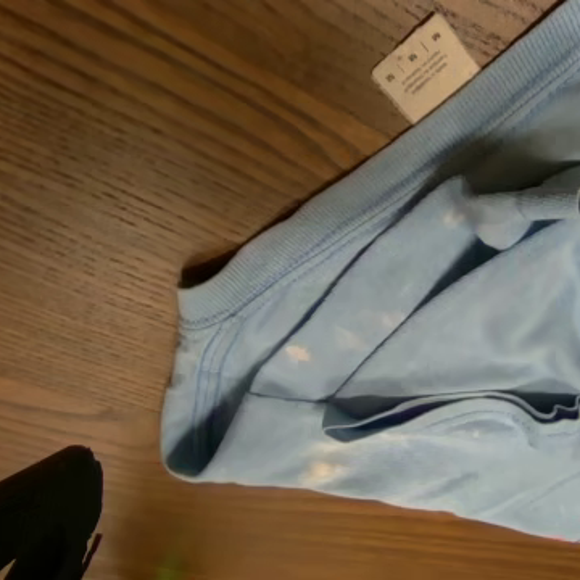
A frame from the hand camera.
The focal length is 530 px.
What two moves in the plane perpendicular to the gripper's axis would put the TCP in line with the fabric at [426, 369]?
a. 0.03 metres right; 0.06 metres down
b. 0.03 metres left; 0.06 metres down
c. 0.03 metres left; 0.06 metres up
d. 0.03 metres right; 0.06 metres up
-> a
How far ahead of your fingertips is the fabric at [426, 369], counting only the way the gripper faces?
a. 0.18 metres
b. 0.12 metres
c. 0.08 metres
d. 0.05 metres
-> b
